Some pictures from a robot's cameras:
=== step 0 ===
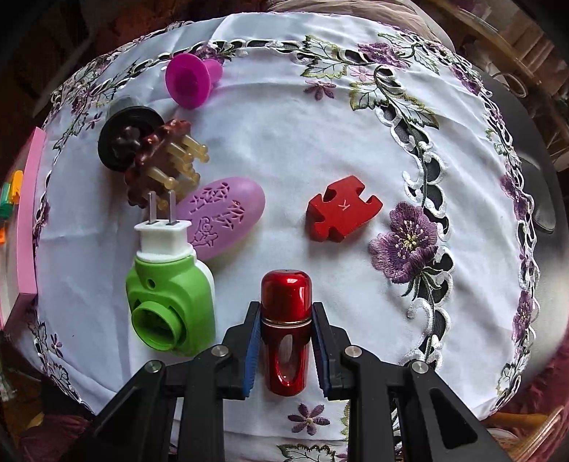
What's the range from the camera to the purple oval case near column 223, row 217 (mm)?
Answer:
Depth: 120 mm.
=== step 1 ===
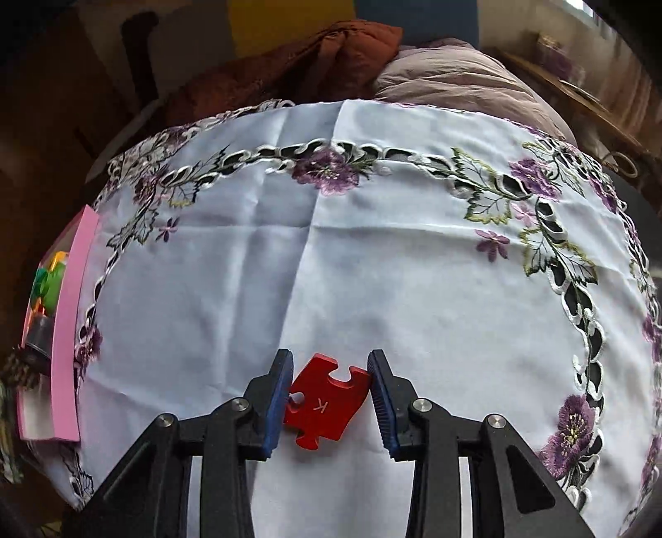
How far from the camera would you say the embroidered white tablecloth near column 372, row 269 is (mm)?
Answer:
About 154 mm.
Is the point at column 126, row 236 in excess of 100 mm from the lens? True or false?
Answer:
True.
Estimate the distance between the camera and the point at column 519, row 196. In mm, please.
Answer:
About 165 mm from the camera.
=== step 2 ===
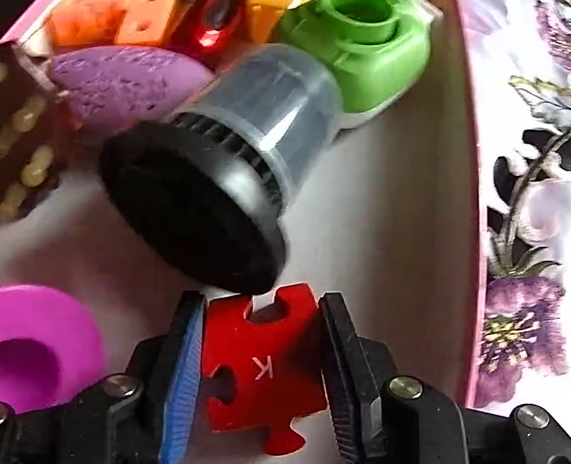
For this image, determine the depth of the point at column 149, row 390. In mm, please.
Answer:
Maybe 78 mm.
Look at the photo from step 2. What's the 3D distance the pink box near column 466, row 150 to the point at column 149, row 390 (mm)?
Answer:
Roughly 120 mm.
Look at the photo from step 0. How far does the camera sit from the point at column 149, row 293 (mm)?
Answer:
Somewhere near 89 mm.
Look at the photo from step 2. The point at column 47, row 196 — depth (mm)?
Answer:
Depth: 140 mm.
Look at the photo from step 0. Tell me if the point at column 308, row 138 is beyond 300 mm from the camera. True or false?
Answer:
False.
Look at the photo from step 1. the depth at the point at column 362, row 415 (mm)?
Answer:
I'd estimate 119 mm.
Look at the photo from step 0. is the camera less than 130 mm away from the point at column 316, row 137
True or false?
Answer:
False.
